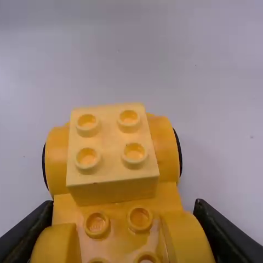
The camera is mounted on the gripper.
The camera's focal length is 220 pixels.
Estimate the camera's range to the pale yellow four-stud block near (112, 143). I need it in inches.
3.1
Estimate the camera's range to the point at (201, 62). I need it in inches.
6.8
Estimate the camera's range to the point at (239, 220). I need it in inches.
3.9
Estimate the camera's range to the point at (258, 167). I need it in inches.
4.5
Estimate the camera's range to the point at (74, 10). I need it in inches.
9.4
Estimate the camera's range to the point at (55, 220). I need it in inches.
3.0
